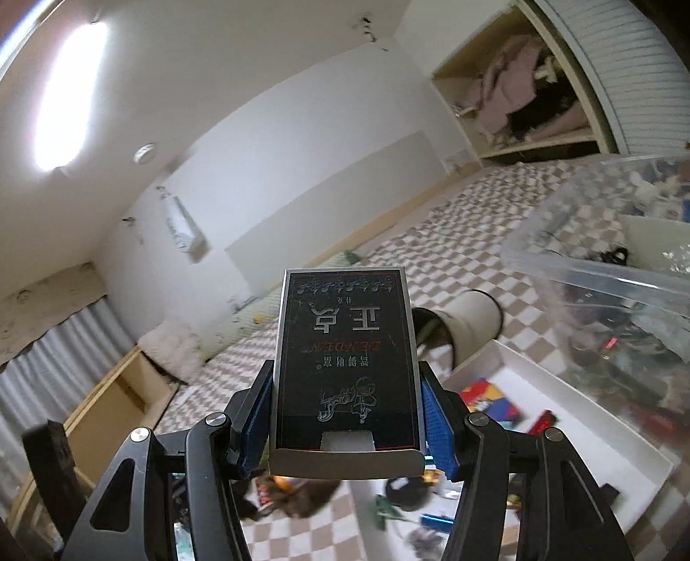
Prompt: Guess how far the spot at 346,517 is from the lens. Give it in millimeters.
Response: 255 mm.

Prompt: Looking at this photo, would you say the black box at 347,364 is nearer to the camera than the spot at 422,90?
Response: Yes.

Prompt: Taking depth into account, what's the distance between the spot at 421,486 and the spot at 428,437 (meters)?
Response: 0.234 m.

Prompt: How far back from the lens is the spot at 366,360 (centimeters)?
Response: 10.6 cm.

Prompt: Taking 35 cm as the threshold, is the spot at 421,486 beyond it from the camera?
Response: No.

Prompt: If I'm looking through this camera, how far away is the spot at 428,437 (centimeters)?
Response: 8.6 cm.

